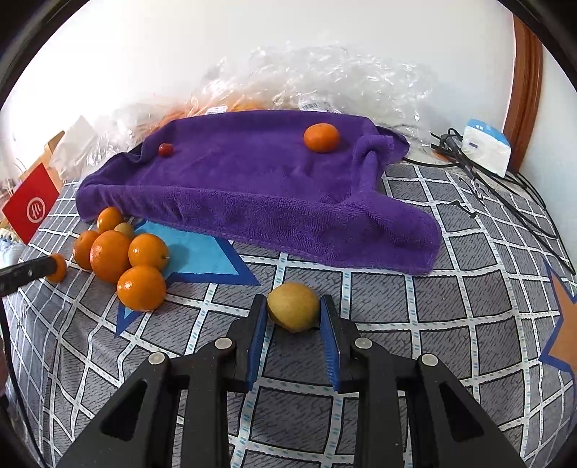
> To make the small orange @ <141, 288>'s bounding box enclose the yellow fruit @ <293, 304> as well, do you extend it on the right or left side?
Right.
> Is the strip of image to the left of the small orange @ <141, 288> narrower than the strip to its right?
Yes.
